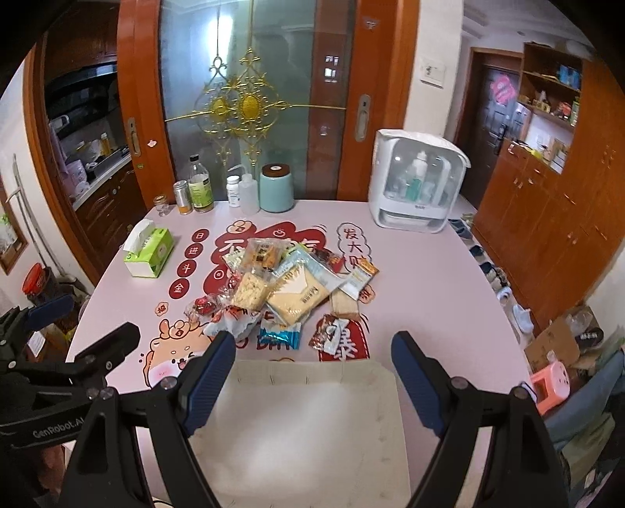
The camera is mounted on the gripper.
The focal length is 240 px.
- blue-and-white wrapper (x, y): [279, 336]
- depth of the white tray at [305, 426]: 32.7 cm
- the spot at [183, 441]-the spot at [414, 154] closer to camera: the spot at [183, 441]
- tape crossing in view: no
- the big pale yellow packet at [297, 301] depth (from camera): 46.2 cm
